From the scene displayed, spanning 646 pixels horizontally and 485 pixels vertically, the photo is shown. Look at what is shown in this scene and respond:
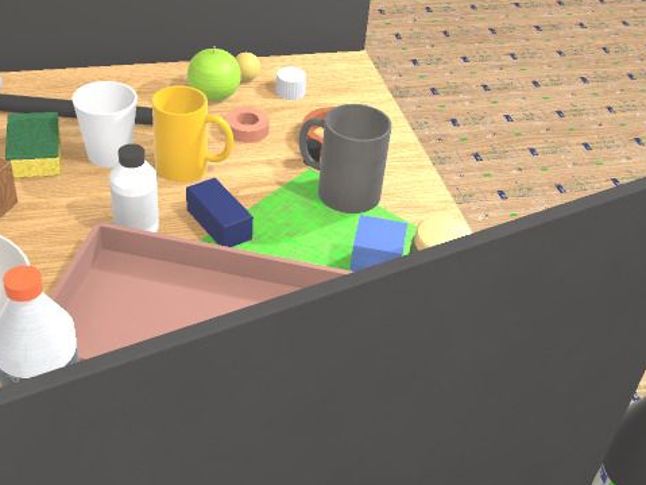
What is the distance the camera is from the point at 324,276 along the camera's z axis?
104.0cm

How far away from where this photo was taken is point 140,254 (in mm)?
1076

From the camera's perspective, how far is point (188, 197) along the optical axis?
1.136 m

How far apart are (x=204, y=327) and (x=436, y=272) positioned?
0.375ft

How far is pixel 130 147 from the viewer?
1.058m

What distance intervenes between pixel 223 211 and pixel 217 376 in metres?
0.722

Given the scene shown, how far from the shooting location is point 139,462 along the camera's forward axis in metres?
0.396

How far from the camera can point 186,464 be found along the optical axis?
0.414 meters

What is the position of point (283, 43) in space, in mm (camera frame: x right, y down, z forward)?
(-64, -324, 1498)

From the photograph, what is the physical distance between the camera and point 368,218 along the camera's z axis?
1.080 m

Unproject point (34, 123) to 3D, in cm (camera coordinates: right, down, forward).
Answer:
(-38.0, -15.6, 121.2)

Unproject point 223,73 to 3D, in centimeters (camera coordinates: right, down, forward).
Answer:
(-14.2, -24.0, 130.7)

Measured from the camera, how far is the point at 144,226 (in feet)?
3.598

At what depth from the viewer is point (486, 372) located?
0.504 m

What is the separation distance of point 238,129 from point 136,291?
330 mm

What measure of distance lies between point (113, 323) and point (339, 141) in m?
0.345
